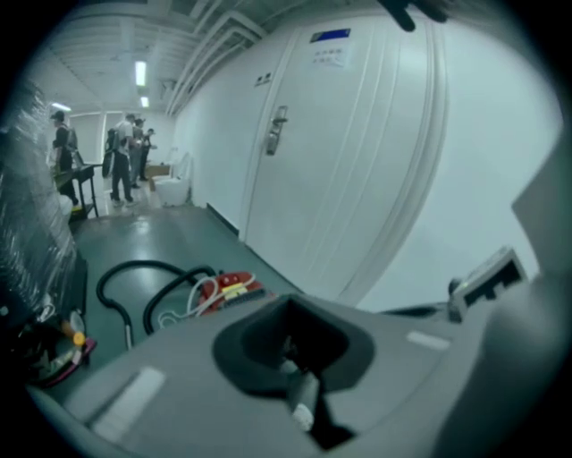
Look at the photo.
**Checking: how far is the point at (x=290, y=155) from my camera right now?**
29.2 inches

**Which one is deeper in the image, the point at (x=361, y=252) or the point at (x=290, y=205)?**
the point at (x=290, y=205)

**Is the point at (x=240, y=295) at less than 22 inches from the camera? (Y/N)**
Y

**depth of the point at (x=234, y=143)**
42.8 inches

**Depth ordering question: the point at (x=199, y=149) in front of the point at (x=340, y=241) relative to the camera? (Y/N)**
N

